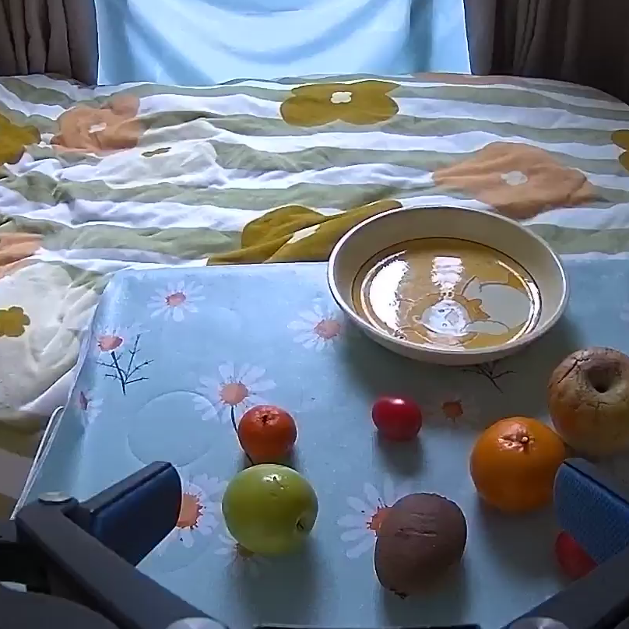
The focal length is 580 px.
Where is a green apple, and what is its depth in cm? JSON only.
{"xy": [269, 506], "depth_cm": 30.7}
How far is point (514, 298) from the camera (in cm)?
48.6
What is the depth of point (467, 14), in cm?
146.3
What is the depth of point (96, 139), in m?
1.182
